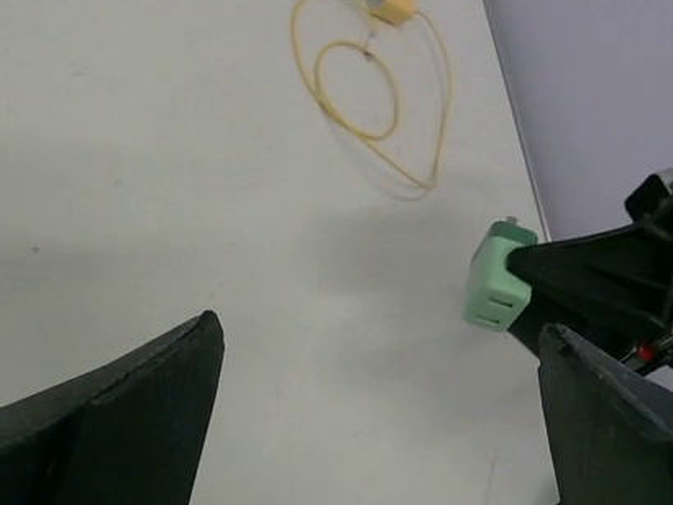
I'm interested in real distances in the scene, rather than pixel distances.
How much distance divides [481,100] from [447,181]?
16.1cm

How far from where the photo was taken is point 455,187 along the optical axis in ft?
2.161

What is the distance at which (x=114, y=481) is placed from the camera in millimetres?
100

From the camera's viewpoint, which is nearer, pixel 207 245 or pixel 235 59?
pixel 207 245

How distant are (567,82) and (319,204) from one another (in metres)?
0.504

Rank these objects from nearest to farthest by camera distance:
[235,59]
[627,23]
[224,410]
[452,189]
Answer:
[224,410] → [235,59] → [452,189] → [627,23]

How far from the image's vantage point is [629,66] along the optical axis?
781 millimetres

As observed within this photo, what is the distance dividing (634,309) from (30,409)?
276 millimetres

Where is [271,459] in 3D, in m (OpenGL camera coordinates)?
(-0.040, -0.131, -0.410)

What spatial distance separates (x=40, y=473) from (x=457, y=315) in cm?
54.1

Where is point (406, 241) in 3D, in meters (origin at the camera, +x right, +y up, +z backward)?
(0.063, 0.009, -0.572)

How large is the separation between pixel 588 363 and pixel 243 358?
0.327 meters

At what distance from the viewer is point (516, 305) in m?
0.321

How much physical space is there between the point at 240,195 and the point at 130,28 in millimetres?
125

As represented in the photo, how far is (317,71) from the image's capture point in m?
0.546

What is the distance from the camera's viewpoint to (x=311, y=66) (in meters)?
0.541

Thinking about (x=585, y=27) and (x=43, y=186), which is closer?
(x=43, y=186)

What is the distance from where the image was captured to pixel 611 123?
0.800 metres

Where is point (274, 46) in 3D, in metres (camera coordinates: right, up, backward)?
(-0.048, 0.162, -0.515)

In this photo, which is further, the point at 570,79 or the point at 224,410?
the point at 570,79

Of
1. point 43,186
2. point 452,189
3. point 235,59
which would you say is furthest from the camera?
point 452,189

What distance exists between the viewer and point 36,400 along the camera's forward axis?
0.328ft

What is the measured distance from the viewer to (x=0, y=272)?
12.93 inches
